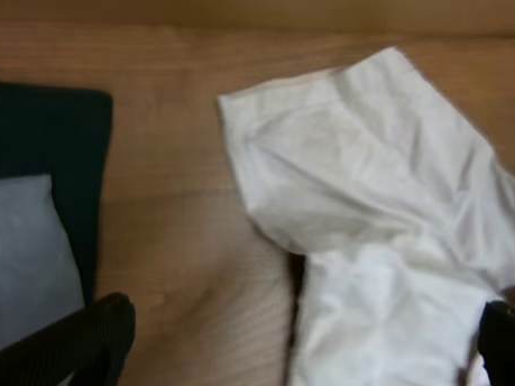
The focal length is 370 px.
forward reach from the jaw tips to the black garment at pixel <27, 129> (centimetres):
21.0
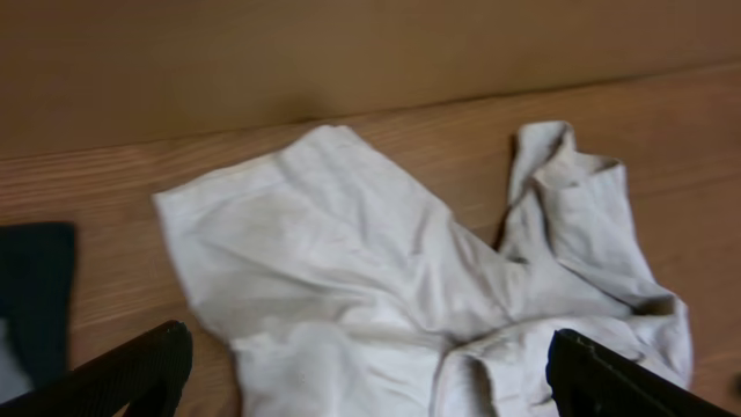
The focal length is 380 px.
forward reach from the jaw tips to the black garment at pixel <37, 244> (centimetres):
19.9
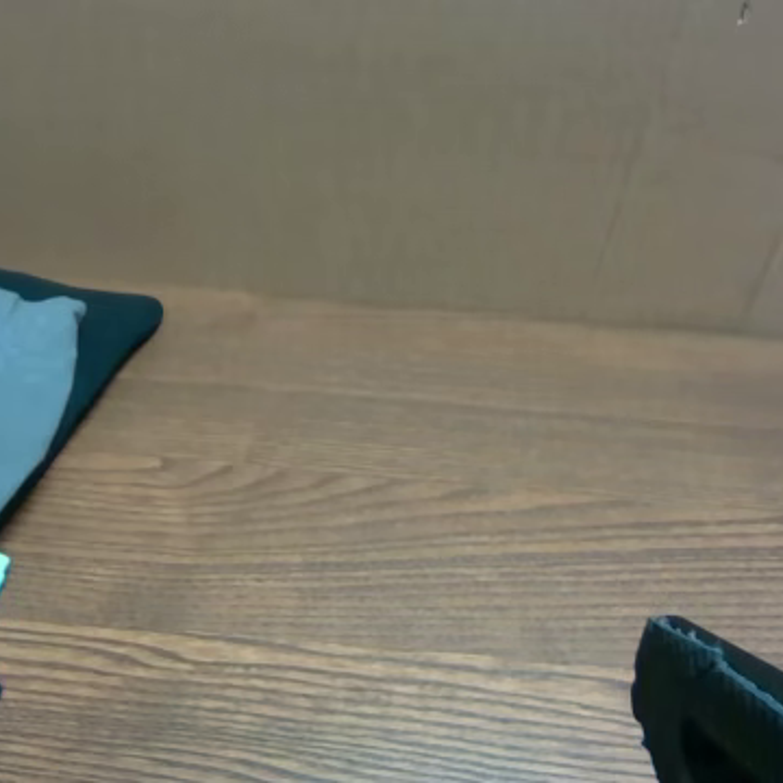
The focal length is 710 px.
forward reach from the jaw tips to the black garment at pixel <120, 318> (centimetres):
40.3
